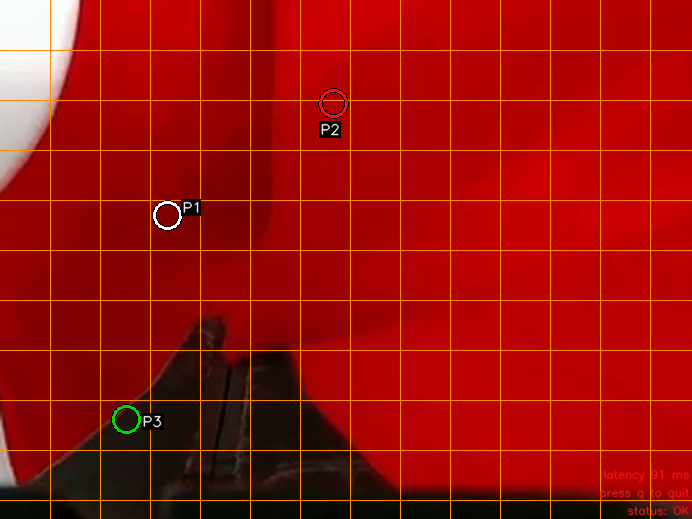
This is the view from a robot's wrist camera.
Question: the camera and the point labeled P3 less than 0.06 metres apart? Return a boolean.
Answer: false

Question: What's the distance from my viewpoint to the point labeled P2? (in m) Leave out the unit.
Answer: 0.197

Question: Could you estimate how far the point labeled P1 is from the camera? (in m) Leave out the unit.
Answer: 0.211

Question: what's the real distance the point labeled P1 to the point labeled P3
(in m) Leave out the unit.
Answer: 0.119

